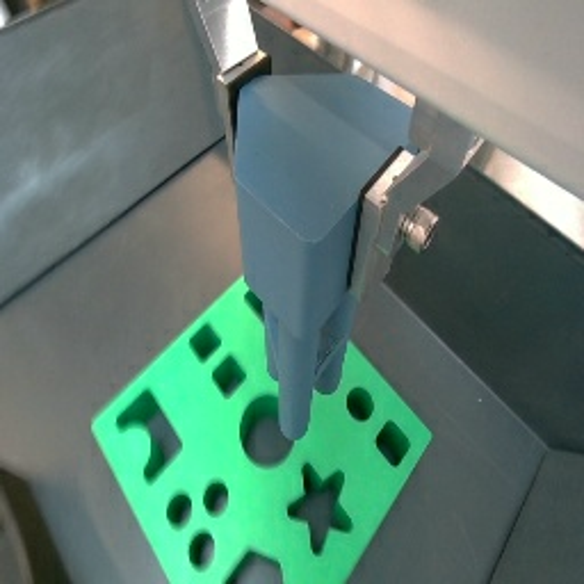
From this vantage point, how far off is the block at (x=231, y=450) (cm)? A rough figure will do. About 32 cm from the camera.
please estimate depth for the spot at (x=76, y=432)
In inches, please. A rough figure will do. 15 in, roughly.
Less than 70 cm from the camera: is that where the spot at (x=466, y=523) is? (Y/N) Y
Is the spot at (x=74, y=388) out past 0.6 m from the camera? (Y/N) N
